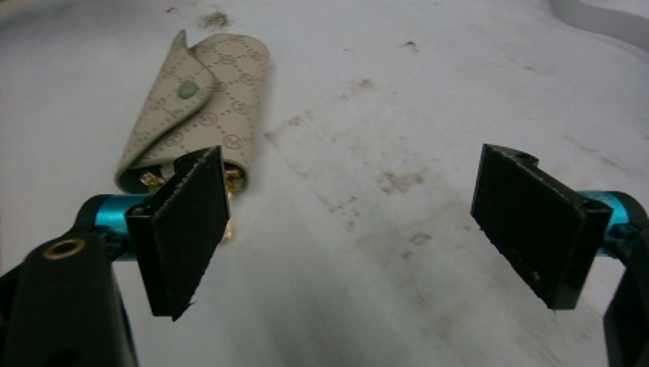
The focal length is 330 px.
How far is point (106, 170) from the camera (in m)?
0.18
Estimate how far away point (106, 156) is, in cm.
19.0
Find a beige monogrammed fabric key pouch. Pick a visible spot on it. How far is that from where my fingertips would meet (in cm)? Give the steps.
Where the fingertips would meet: pixel (350, 202), depth ~ 11.2 cm
Beige monogrammed fabric key pouch: pixel (199, 113), depth ~ 16.4 cm
Ahead = object depth - fingertip depth = 16.4 - 11.2 = 5.2 cm
Right of the fingertips ~ -7.0 cm
Down from the fingertips ~ -4.1 cm
Total distance = sqrt(ahead**2 + right**2 + down**2) = sqrt(5.2**2 + (-7.0)**2 + (-4.1)**2) = 9.6 cm
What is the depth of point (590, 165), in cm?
15.6
